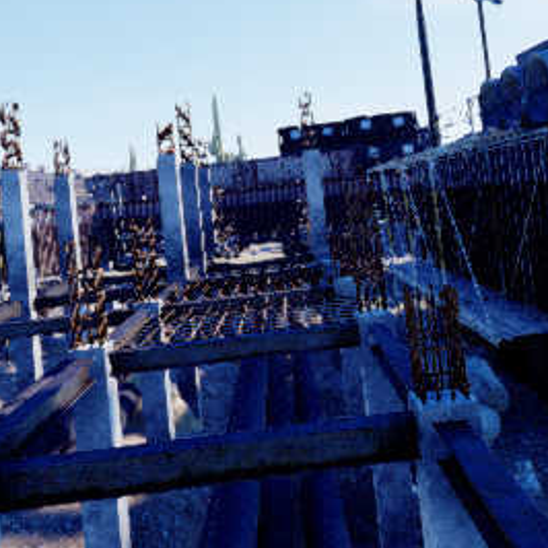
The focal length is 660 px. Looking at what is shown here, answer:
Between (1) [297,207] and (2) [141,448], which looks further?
(1) [297,207]

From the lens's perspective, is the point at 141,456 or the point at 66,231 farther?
the point at 66,231

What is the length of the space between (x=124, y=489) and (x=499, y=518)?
12.6 ft

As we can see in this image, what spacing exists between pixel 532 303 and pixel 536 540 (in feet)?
39.3

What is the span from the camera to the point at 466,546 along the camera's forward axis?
22.9 feet

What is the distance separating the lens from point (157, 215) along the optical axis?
51.2 m

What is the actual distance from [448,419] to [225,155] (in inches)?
2363

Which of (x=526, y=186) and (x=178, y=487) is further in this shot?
(x=526, y=186)

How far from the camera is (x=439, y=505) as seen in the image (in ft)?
22.7

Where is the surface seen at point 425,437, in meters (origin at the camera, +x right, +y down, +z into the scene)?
(1.52, 1.53, 6.85)

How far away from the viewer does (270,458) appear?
7.18m

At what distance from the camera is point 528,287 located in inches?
616

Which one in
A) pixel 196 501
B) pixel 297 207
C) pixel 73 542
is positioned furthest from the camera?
pixel 297 207

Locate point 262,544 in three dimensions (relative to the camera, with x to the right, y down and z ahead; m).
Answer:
(-0.12, 3.82, 10.65)

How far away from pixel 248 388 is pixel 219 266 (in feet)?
36.7

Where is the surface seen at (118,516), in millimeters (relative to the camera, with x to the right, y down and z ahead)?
(-2566, 3888, 12231)

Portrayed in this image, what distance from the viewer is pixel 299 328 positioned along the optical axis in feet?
40.1

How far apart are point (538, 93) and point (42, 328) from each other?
1348 cm

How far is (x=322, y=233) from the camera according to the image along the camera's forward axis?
26.6m

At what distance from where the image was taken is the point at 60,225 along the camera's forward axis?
26.7 m

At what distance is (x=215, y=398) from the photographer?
84.0 ft

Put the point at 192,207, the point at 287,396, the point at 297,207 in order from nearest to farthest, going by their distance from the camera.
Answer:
1. the point at 287,396
2. the point at 192,207
3. the point at 297,207

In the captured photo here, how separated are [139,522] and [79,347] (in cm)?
471
